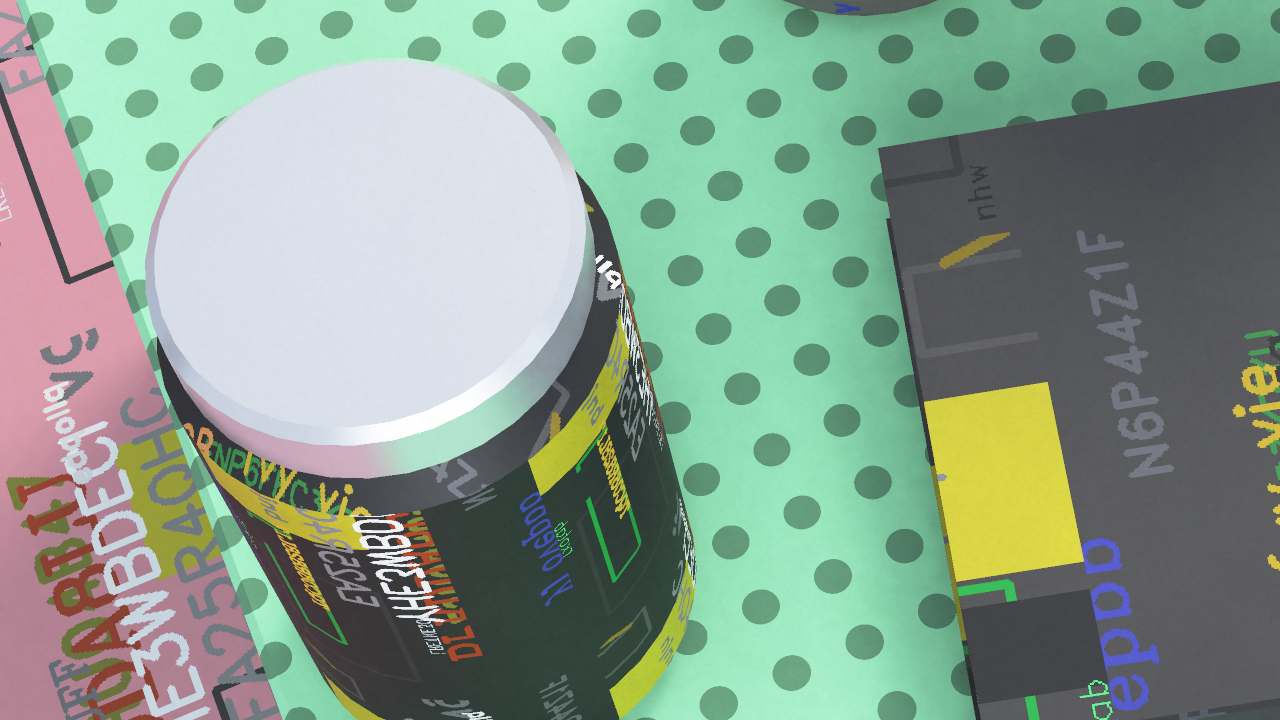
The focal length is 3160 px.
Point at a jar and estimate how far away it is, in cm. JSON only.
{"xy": [425, 395], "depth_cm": 46.6}
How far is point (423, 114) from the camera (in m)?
0.490
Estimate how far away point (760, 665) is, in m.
0.581
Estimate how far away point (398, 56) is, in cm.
65.7
